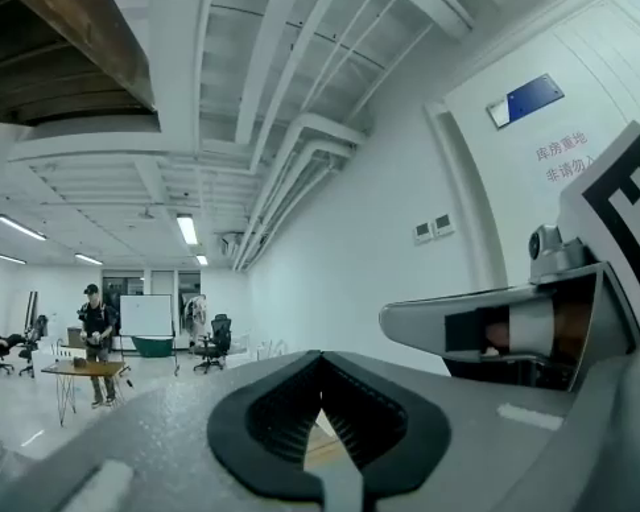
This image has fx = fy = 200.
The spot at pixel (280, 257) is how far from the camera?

Estimated at 2738 mm.

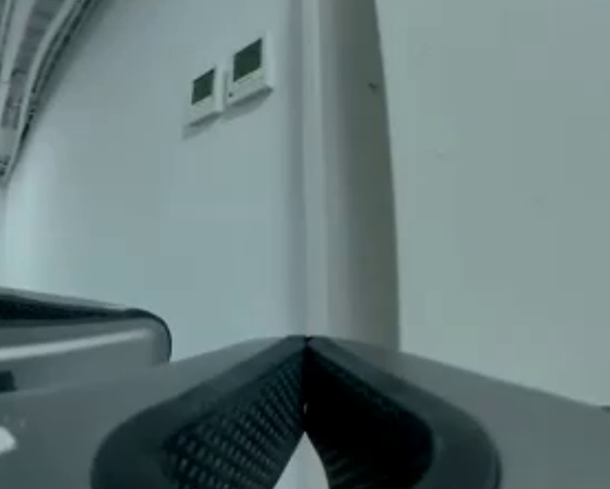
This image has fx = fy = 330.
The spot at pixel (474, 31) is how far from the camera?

Estimated at 171 mm.

